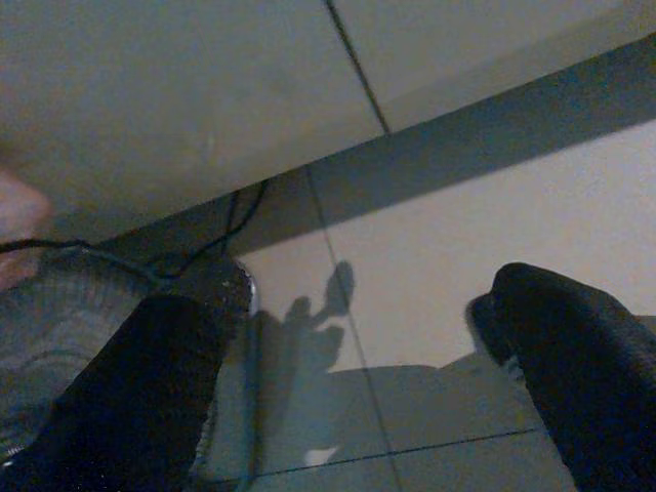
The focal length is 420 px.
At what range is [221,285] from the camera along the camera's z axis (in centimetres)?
9.2

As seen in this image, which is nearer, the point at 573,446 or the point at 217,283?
the point at 573,446

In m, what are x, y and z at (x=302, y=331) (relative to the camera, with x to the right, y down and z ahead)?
(-0.040, 0.139, 0.681)

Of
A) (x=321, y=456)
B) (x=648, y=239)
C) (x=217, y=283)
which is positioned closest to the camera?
(x=217, y=283)

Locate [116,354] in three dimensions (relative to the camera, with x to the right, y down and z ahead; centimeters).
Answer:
(-3.4, 1.7, 6.7)

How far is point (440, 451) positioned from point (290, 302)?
319 mm

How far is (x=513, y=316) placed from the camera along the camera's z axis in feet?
0.301

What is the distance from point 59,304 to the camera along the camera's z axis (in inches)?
17.40

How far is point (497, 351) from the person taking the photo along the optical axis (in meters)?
0.587

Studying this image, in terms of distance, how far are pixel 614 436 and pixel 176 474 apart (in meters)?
0.070

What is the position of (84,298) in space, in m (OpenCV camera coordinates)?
(-0.265, 0.057, 0.453)

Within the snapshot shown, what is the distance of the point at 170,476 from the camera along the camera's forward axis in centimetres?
6.8

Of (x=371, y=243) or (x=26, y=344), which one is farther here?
(x=371, y=243)

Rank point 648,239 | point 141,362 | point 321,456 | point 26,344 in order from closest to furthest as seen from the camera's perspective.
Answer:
point 141,362 < point 26,344 < point 648,239 < point 321,456

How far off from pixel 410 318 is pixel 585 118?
14.70 inches

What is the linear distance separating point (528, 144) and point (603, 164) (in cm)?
10.1

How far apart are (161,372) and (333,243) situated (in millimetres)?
607

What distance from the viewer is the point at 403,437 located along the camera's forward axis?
627 mm

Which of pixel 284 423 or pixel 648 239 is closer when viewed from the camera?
pixel 648 239

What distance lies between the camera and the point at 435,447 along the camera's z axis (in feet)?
2.002

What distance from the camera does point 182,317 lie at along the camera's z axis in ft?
0.249

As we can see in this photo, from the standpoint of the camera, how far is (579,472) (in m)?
0.068

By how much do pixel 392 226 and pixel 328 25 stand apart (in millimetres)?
357
